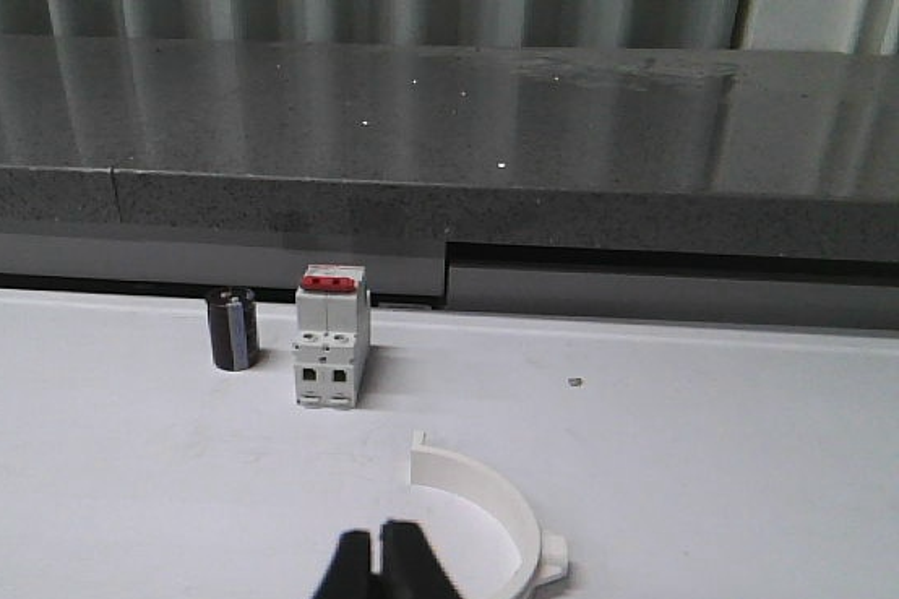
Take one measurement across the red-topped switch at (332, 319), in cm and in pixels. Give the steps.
True span: about 8.2 cm
Opposite edges: (329, 406), (335, 264)
Span in pixels = sqrt((335 - 329)^2 + (406 - 264)^2) = 142 px
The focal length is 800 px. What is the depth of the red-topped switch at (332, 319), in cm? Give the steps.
Depth = focal length * true span / span in pixels = 800 * 8.2 / 142 = 46.2 cm
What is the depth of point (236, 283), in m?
0.59
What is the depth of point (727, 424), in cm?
44.9
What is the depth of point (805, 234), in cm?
49.9
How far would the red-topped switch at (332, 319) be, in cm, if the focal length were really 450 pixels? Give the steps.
Depth = focal length * true span / span in pixels = 450 * 8.2 / 142 = 26.0 cm
